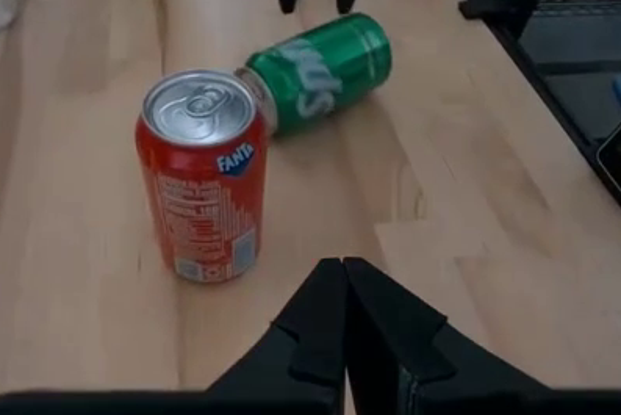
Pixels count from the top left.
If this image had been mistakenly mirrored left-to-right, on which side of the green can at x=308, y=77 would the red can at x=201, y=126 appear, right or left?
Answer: right
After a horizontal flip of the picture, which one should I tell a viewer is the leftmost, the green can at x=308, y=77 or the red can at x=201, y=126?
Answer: the green can
